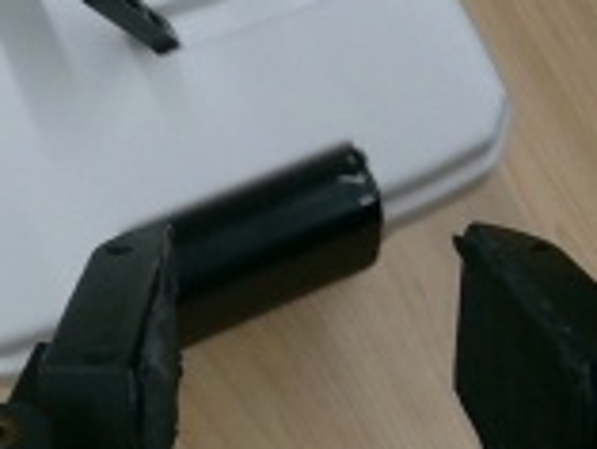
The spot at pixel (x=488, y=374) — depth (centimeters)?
about 9.4 cm
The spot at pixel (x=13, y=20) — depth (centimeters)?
about 25.0 cm
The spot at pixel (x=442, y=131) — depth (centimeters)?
about 25.9 cm
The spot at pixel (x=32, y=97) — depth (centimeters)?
about 24.2 cm
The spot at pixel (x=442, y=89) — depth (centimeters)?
about 26.3 cm
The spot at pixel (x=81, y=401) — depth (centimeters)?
about 7.2 cm
